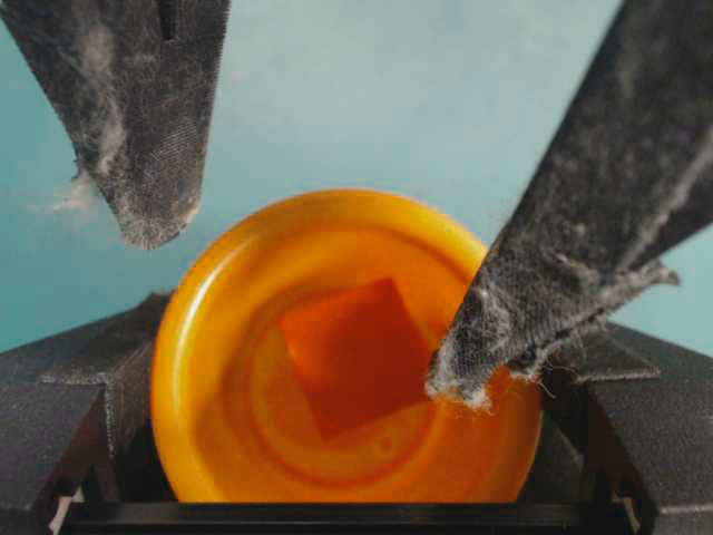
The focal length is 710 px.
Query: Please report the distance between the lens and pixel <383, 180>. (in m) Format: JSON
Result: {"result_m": 0.252}
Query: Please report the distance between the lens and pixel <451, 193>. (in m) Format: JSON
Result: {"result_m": 0.252}
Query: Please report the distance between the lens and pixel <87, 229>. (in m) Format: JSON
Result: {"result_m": 0.246}
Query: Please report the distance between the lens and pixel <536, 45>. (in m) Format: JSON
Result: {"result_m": 0.272}
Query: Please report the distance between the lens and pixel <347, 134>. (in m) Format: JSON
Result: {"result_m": 0.257}
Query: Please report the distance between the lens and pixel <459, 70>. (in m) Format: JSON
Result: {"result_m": 0.267}
